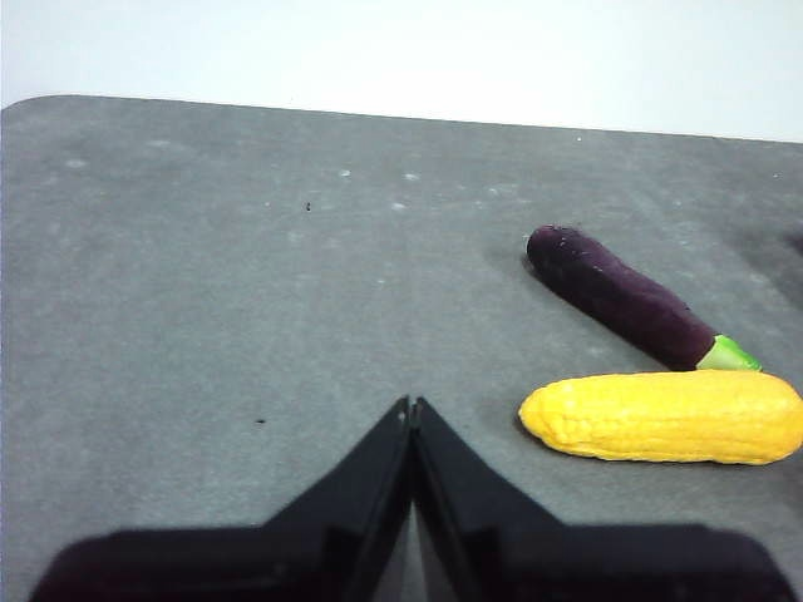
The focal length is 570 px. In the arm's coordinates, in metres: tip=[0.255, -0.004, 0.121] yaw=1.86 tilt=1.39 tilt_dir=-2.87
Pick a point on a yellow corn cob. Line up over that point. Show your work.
Yellow corn cob: pixel (732, 417)
Where the gripper would land: below the image
Error right in the image ≈ 0.150 m
Error up in the image ≈ 0.092 m
Image right, in the arm's axes = (cos(yaw), sin(yaw)) = (cos(1.86), sin(1.86)) = (-0.285, 0.958)
Image up, in the arm's axes = (-sin(yaw), cos(yaw)) = (-0.958, -0.285)
Move = error right * image right + error up * image up = 0.150 * (-0.285, 0.958) + 0.092 * (-0.958, -0.285) = (-0.131, 0.117) m
Target = tip + move = (0.255, -0.004) + (-0.131, 0.117) = (0.124, 0.113) m
Length of the move = sqrt((-0.131)^2 + 0.117^2) = 0.176 m
Lined up already (within 0.02 m)? 0.176 >= 0.02, so no
